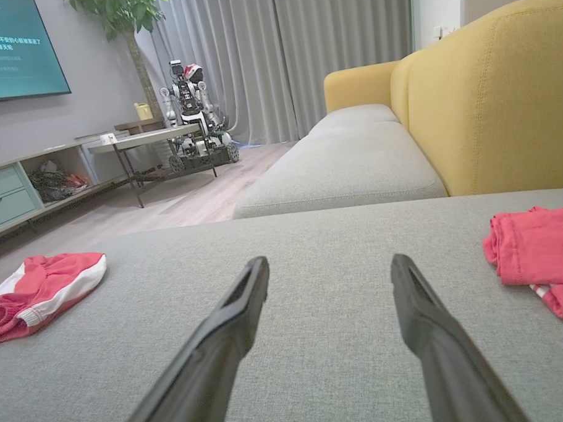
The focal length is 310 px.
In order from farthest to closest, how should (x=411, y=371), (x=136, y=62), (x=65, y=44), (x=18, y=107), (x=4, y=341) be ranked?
(x=136, y=62)
(x=65, y=44)
(x=18, y=107)
(x=4, y=341)
(x=411, y=371)

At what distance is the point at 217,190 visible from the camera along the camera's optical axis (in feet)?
7.748

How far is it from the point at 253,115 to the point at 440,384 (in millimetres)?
4161

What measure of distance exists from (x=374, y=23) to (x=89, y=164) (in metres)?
3.111

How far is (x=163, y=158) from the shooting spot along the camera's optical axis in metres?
3.576

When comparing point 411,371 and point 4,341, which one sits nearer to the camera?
point 411,371

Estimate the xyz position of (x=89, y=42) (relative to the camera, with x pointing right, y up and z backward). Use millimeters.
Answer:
(-1793, 1585, -3075)

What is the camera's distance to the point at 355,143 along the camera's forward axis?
1.085 metres

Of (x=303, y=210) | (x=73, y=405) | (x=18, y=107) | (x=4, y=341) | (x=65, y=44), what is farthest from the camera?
(x=65, y=44)

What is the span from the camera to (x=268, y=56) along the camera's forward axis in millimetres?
3665

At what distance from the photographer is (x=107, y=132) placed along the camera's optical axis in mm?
3157

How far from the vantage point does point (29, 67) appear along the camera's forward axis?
2.467m

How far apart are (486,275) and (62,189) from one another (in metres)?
2.790

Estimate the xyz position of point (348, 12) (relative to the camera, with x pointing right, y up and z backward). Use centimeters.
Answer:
(73.2, 219.3, -328.5)

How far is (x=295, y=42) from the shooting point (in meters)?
3.537

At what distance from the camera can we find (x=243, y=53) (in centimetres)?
371.7

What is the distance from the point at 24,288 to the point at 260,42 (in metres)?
3.776

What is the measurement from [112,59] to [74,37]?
39.6 cm

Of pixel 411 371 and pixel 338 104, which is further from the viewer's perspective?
pixel 338 104

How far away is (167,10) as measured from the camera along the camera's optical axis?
371.3 centimetres

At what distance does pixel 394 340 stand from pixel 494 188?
1.662ft

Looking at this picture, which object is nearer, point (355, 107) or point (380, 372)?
point (380, 372)

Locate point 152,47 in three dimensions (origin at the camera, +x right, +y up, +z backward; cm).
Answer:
(-154.8, 197.5, -391.0)
